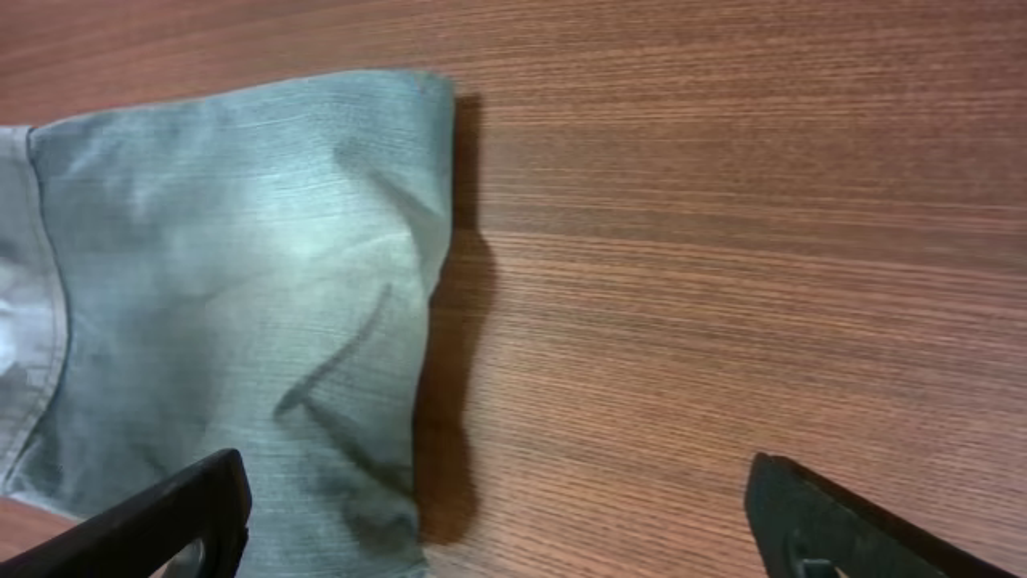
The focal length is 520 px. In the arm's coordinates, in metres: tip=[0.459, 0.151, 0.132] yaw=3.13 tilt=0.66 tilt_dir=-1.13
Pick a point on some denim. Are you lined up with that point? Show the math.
Denim: at (244, 207)
Where the gripper would land if lowered straight down: (614, 416)
Offset right in the picture ≈ -0.188 m
Offset up in the picture ≈ 0.104 m
Picture right, in the arm's axes = (cos(yaw), sin(yaw)) = (cos(3.13), sin(3.13)) = (-1.000, 0.012)
Picture up, in the arm's axes = (-sin(yaw), cos(yaw)) = (-0.012, -1.000)
Move = offset right * picture right + offset up * picture up = -0.188 * (-1.000, 0.012) + 0.104 * (-0.012, -1.000) = (0.187, -0.106) m
Goal = tip + move = (0.459, 0.151) + (0.187, -0.106) = (0.646, 0.045) m
Distance to move = sqrt(0.187^2 + (-0.106)^2) = 0.215 m
Lined up (within 0.02 m)? 0.215 >= 0.02, so no
